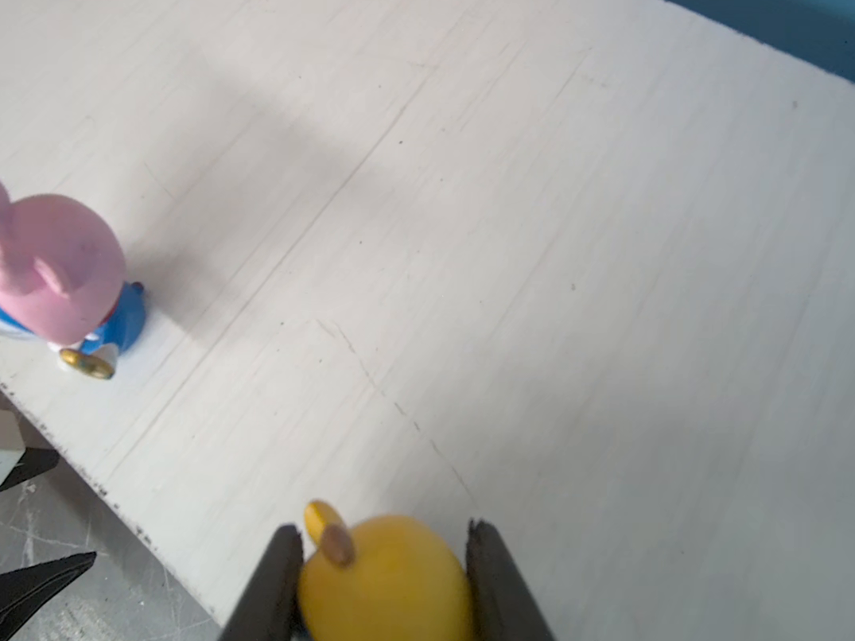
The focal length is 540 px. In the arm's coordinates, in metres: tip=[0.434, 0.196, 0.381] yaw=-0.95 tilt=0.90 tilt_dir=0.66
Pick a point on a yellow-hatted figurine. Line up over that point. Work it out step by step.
Yellow-hatted figurine: pixel (387, 601)
Spot straight below the gripper: (390, 555)
Offset right in the image: about 0.001 m
Offset up in the image: about -0.004 m
Image right, in the arm's axes = (cos(yaw), sin(yaw)) = (cos(-0.95), sin(-0.95)) = (0.582, -0.813)
Image up, in the arm's axes = (-sin(yaw), cos(yaw)) = (0.813, 0.582)
Move = offset right * image right + offset up * image up = 0.001 * (0.582, -0.813) + (-0.004) * (0.813, 0.582) = (-0.003, -0.003) m
Target = tip + move = (0.434, 0.196) + (-0.003, -0.003) = (0.431, 0.193) m
Distance to move = sqrt((-0.003)^2 + (-0.003)^2) = 0.004 m
Lined up to begin with (within 0.02 m)? 0.004 < 0.02, so yes
